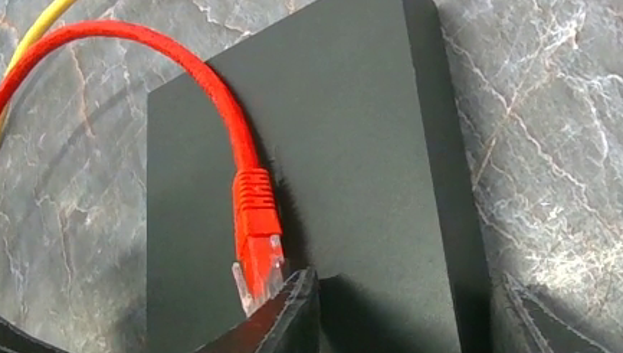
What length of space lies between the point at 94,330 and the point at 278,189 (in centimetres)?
11.8

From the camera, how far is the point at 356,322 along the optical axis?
145mm

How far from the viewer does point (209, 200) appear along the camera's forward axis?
0.617 feet

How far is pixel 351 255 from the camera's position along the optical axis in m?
0.151

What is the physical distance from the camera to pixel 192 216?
0.191 m

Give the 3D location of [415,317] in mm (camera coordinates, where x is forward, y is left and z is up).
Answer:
(135, -23, -31)

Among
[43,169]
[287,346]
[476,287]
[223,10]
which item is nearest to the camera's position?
[287,346]

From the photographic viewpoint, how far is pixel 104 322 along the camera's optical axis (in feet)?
0.806

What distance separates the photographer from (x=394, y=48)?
160 mm

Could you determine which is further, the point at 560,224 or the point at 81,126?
the point at 81,126

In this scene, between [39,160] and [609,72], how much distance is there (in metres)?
0.256

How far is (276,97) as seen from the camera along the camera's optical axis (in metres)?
0.183

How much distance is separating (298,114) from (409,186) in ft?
0.144

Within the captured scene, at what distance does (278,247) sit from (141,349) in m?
0.097

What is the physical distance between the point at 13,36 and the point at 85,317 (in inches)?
7.22

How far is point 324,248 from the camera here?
0.156 meters

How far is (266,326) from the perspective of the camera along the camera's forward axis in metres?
0.106

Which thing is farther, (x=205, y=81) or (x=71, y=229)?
(x=71, y=229)

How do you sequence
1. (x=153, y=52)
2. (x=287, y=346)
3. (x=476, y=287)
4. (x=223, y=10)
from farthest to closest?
(x=153, y=52)
(x=223, y=10)
(x=476, y=287)
(x=287, y=346)

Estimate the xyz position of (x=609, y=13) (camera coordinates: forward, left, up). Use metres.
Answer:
(0.153, -0.077, 0.042)

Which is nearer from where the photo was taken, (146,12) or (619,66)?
(619,66)

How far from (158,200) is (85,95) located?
0.389ft

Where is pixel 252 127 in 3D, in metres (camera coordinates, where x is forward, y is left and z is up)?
(0.185, 0.016, 0.014)
